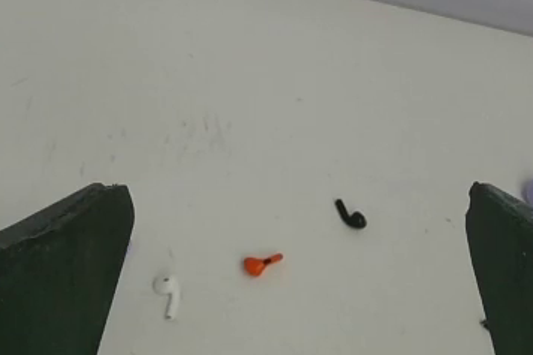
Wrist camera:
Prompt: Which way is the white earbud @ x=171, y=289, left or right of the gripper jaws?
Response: Left.

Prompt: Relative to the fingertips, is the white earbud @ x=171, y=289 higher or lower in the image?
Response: In the image, the white earbud @ x=171, y=289 appears lower than the fingertips.

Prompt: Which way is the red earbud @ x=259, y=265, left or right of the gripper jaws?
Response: Left.

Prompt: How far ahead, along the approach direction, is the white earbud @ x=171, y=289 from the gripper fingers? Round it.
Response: 9 cm ahead.

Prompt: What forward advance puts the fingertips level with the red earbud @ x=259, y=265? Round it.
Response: Around 12 cm to go.

